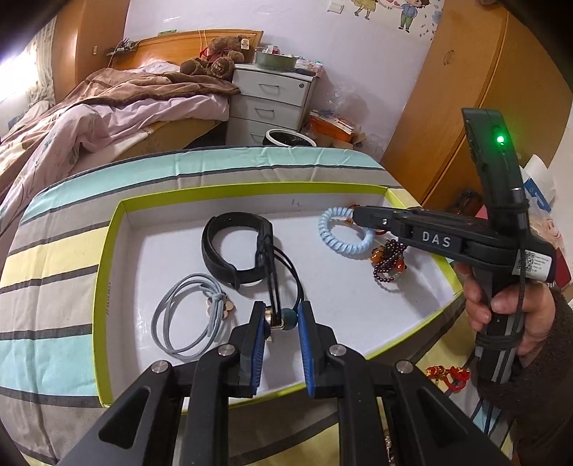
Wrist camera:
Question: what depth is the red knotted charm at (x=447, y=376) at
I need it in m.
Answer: 0.132 meters

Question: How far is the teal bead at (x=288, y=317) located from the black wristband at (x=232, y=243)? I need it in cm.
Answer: 8.4 centimeters

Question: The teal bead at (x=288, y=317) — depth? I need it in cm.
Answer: 11.4 centimeters

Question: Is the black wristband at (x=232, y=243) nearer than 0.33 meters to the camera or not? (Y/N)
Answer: Y

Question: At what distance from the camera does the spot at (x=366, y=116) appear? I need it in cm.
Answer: 122.4 centimeters

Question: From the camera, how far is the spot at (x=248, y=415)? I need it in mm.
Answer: 99 millimeters

